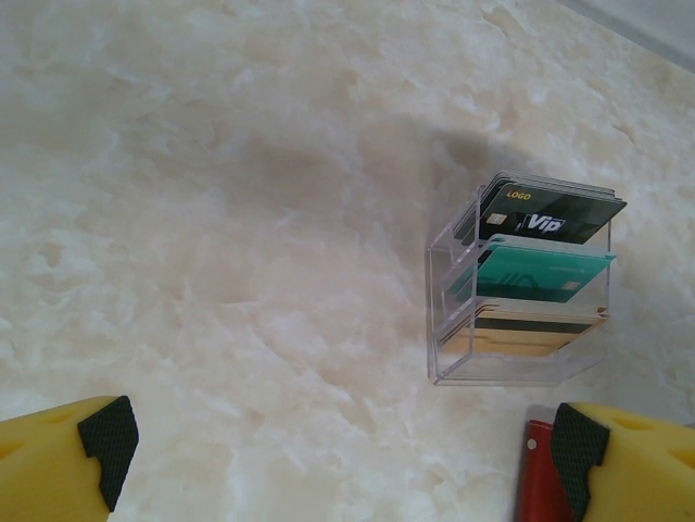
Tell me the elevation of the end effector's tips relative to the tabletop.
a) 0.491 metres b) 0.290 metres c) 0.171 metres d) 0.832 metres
c
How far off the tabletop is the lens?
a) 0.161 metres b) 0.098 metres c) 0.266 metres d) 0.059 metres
c
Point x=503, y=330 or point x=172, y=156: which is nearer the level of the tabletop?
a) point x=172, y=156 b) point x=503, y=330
a
